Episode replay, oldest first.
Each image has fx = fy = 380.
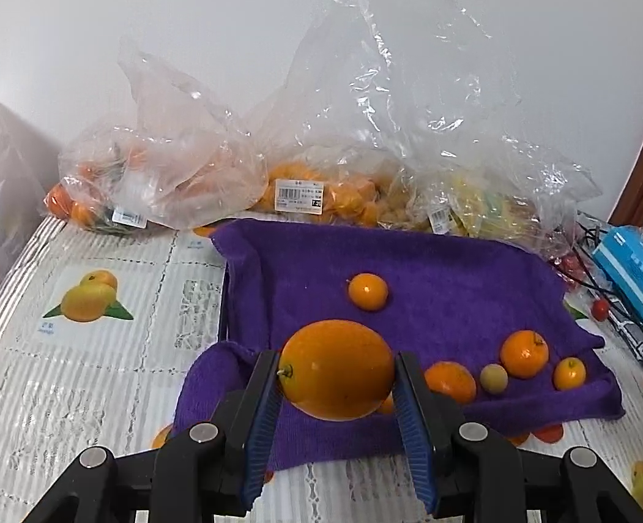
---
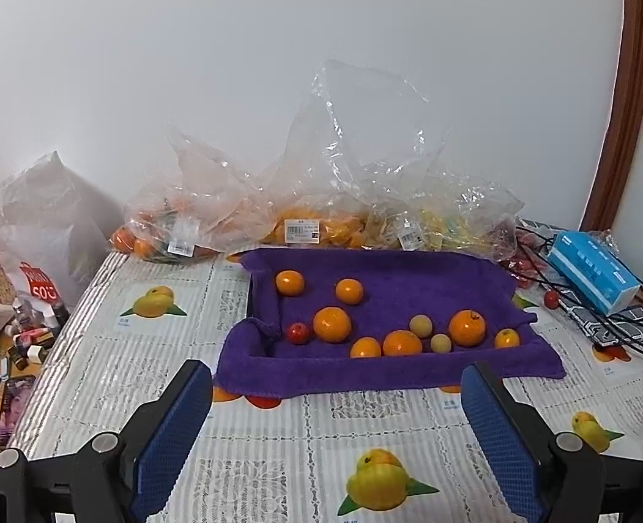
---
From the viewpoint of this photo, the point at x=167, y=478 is 7 cm away.
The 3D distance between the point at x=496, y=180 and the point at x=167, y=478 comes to 74 cm.
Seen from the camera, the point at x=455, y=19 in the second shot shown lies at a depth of 51 cm.
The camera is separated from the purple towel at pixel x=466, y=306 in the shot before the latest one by 36 cm.
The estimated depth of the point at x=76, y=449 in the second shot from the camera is 26 cm.
